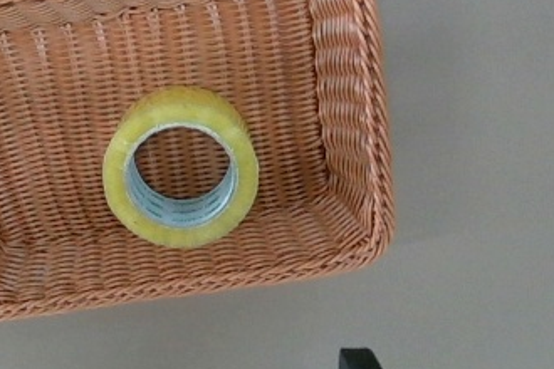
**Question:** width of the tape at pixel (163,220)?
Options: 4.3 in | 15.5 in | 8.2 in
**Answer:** 4.3 in

